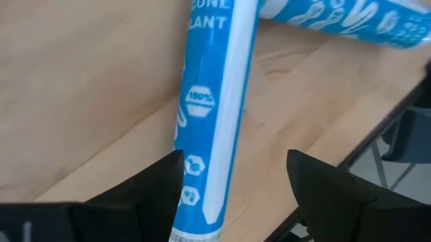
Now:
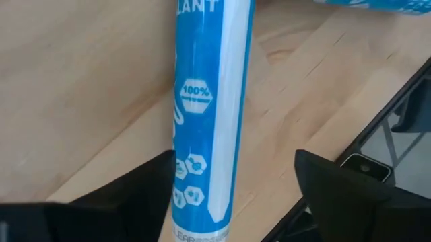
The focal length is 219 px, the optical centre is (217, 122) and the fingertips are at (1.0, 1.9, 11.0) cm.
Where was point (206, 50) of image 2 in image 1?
[212, 61]
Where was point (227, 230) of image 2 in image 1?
[219, 233]
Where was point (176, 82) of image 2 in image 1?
[183, 88]
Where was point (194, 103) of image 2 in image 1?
[197, 107]
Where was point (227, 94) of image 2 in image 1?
[228, 100]
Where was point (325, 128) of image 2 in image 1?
[316, 145]
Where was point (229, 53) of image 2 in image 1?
[233, 65]
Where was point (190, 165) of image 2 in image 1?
[189, 166]
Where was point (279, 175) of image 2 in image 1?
[272, 187]
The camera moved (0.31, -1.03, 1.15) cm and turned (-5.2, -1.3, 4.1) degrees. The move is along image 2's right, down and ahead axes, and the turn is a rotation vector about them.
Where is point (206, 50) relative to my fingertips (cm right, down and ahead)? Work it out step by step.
Same point in image 1: (212, 61)
Lens distortion: small
With the camera's turn undone = (212, 61) rotated by (5.2, 1.3, -4.1) degrees = (212, 39)
Shift in y = 39 - 50 = -11 px
Pixels from centre = 39 - 122 = -83 px
Depth = (focal length * move down - pixels from centre * move ahead) / shift = (219 * (-1.03) - (-83) * 1.15) / (-11) = (-225.57 - (-95.45)) / (-11) = -130.12 / (-11) = 11.8 cm
Right of the camera = (x - centre x) * depth / focal length = (206 - 217) * 11.8 / 219 = -0.6 cm
Down from the camera = (y - centre y) * depth / focal length = (50 - 122) * 11.8 / 219 = -3.9 cm
From the fingertips = (right, down, depth) - fingertips = (-0.6, -3.9, 11.8) - (1.0, 1.9, 11.0) = (-1.6, -5.8, 0.8) cm
Between the fingers? no
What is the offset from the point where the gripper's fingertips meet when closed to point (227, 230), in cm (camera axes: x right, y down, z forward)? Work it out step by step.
Same point in image 1: (219, 233)
Lens distortion: small
With the camera's turn undone = (219, 233) rotated by (5.2, 1.3, -4.1) degrees = (231, 209)
Shift in y = 209 - 230 = -21 px
Pixels from centre = 209 - 122 = 87 px
Depth = (focal length * move down - pixels from centre * move ahead) / shift = (219 * (-1.03) - 87 * 1.15) / (-21) = (-225.57 - 100.05) / (-21) = -325.62 / (-21) = 15.5 cm
Right of the camera = (x - centre x) * depth / focal length = (227 - 217) * 15.5 / 219 = 0.7 cm
Down from the camera = (y - centre y) * depth / focal length = (230 - 122) * 15.5 / 219 = 7.6 cm
From the fingertips = (right, down, depth) - fingertips = (0.7, 7.6, 15.5) - (1.0, 1.9, 11.0) = (-0.3, 5.7, 4.5) cm
Between the fingers? no
